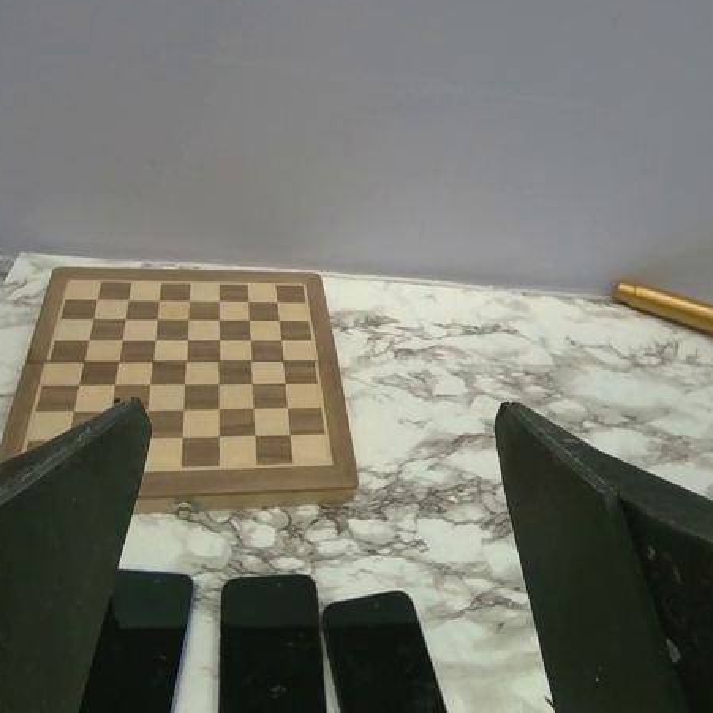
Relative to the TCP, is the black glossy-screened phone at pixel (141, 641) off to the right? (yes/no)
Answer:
No
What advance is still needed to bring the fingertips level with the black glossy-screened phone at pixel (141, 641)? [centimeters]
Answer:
Looks like 3.1cm.
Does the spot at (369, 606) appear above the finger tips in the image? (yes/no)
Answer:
No.
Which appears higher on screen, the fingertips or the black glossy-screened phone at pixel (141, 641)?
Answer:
The fingertips are higher in the picture.
